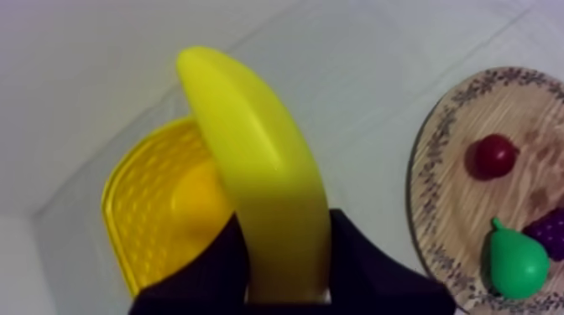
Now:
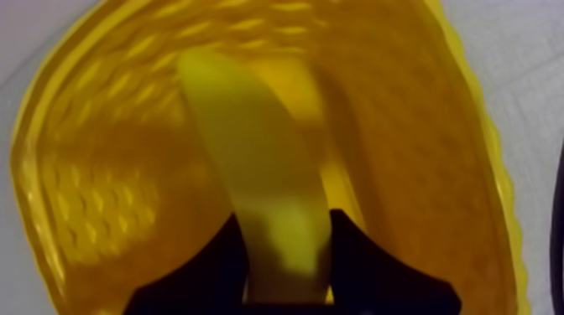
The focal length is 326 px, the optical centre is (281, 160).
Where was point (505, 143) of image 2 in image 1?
[360, 181]
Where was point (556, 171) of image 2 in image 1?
[406, 191]
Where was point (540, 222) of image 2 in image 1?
[397, 226]
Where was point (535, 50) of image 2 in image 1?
[383, 116]
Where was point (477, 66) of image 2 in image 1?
[338, 139]
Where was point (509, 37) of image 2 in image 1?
[363, 113]
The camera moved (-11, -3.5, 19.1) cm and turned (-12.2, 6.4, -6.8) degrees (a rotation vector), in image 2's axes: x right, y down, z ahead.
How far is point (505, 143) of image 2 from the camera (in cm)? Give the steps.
In image 1: (360, 181)
Lens distortion: too large to triangulate
Depth by eye ≈ 19.4 cm
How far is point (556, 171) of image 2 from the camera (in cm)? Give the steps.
In image 1: (406, 191)
Lens distortion: too large to triangulate
Depth by eye ≈ 18.5 cm
